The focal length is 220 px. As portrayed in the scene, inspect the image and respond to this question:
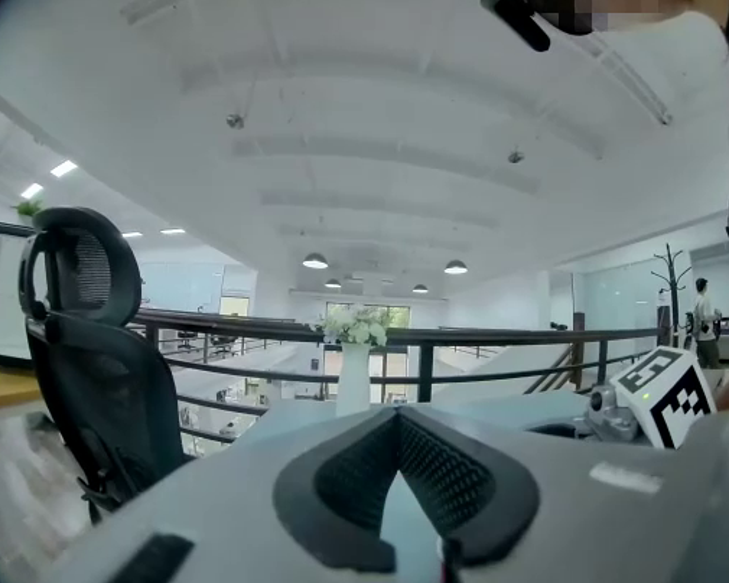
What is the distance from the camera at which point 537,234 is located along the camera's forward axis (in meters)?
3.93

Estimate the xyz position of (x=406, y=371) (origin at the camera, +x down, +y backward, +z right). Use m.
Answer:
(2.853, -7.331, 1.454)

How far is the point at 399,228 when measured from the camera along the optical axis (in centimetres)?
518.6

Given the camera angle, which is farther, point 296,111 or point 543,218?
point 543,218

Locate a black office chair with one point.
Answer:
(81, 358)

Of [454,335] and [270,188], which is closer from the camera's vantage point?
[454,335]

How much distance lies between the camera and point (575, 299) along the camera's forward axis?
3655mm

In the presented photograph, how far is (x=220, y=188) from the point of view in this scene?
317.5cm

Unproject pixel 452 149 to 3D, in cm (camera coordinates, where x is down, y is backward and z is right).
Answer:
(-224.0, -291.3, 130.2)

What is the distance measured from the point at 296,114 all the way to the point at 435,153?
213.1 cm

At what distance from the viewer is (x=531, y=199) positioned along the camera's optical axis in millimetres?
3474

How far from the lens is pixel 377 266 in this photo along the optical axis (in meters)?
6.42

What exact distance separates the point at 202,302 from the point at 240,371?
4.58m

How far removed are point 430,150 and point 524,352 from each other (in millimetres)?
3365

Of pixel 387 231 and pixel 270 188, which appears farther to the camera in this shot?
pixel 387 231

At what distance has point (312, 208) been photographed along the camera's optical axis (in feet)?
15.21

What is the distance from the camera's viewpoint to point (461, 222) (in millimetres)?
4623

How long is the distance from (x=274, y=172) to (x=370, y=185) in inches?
70.76
